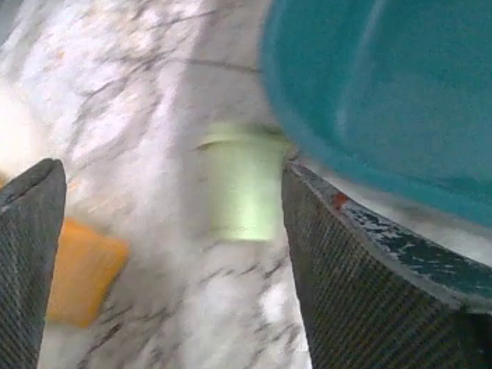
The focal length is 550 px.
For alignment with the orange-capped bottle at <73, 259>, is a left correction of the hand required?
Yes
